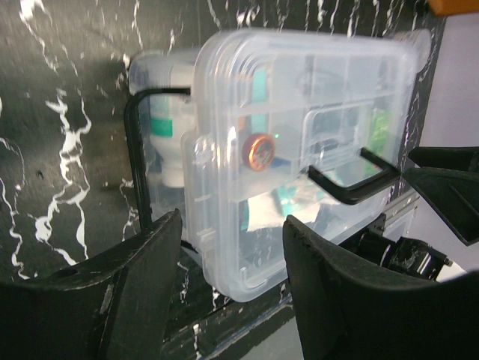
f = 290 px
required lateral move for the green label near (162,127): left
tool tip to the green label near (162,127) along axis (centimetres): 9.7
